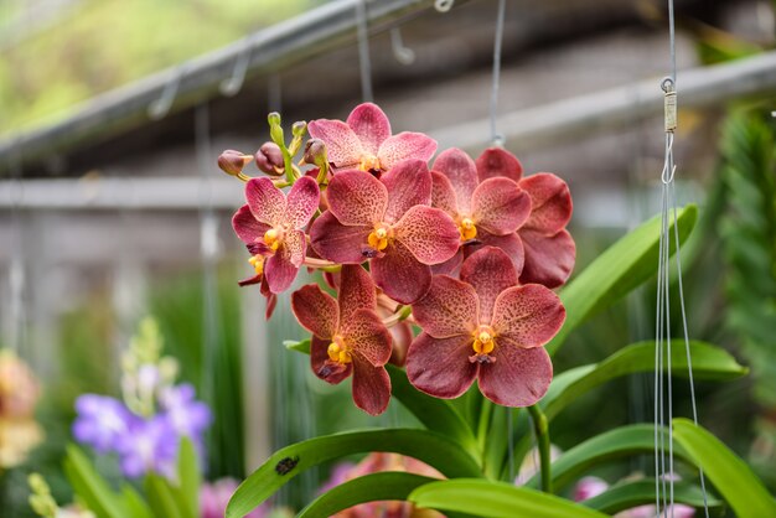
The distance from the camera to the flower cluster @ (x=409, y=257) is 69.8 centimetres.
The camera sees the metal clip at a depth of 71.5 centimetres.
The long green leaf @ (x=625, y=366) has a depth from the camera of 80.3 centimetres.
The long green leaf @ (x=625, y=366) and the flower cluster @ (x=409, y=257) are 16.7 centimetres apart.
The actual distance between the red orchid flower @ (x=485, y=333) and the spot at pixel (x=388, y=279) is close to 5.1 centimetres.
